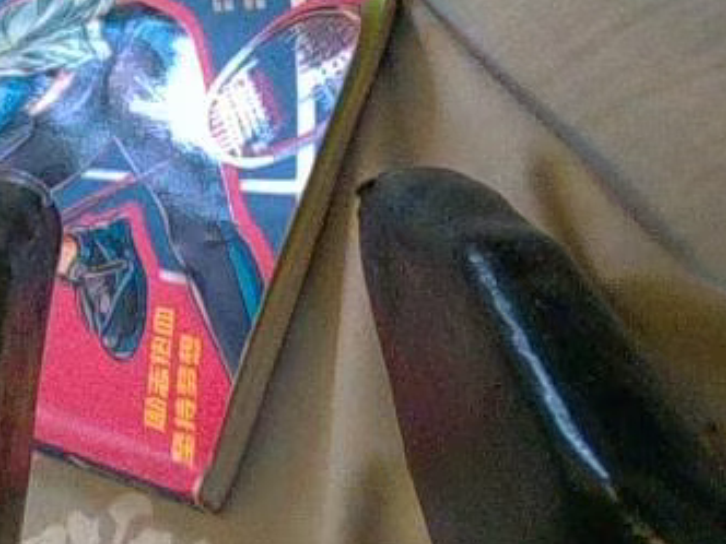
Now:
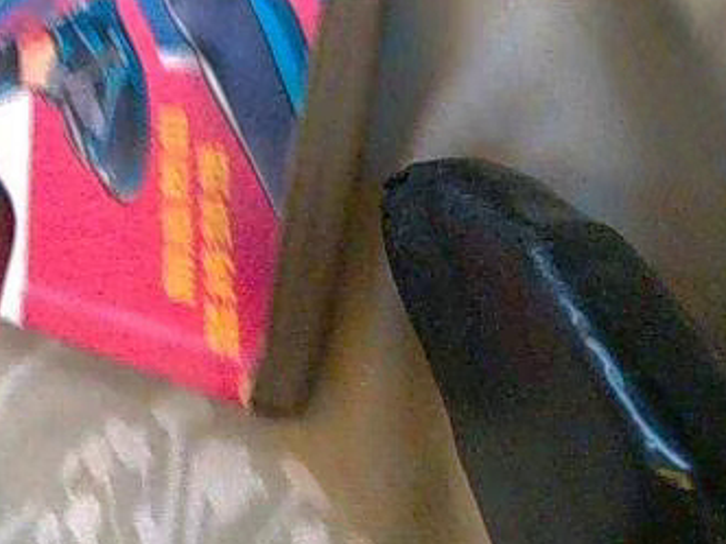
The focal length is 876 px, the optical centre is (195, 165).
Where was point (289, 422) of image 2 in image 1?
[210, 518]
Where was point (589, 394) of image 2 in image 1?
on the gripper
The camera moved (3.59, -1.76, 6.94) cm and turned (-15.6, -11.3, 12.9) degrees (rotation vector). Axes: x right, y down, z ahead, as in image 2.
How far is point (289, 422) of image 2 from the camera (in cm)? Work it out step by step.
In image 1: (210, 518)
Lens distortion: small
Corrected for the turn = (210, 518) rotated by (15.6, 11.3, -12.9) degrees = (429, 239)
Shift in y = 239 − 422 = -183 px
Pixels from centre = 239 − 165 = 74 px
Depth = (focal length × move down − pixels from centre × move ahead) / shift = (876 × (-1.76) − 74 × 6.94) / (-183) = (-1541.76 − 513.56) / (-183) = -2055.32 / (-183) = 11.2 cm
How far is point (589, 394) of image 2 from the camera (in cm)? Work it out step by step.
In image 1: it moves with the camera, so can't triangulate
Estimated depth ≈ 6.5 cm
